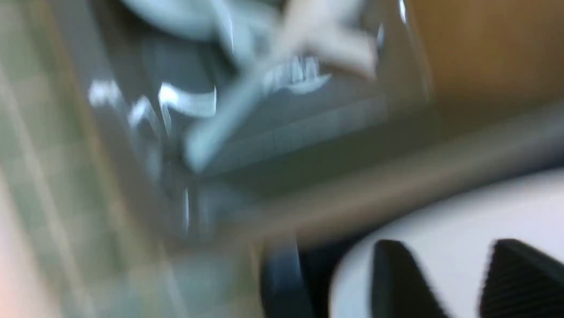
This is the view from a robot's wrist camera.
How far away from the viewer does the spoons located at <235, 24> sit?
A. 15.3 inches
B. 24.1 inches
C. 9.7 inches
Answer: C
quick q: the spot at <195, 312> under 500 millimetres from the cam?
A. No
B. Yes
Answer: B
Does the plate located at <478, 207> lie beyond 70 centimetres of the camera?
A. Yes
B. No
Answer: B
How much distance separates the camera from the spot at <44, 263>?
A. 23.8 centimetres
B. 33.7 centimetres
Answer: A
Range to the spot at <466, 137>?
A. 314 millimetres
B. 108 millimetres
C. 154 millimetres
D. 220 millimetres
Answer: D
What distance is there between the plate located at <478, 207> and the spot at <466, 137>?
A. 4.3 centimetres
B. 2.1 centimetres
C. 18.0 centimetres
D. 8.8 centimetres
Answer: D
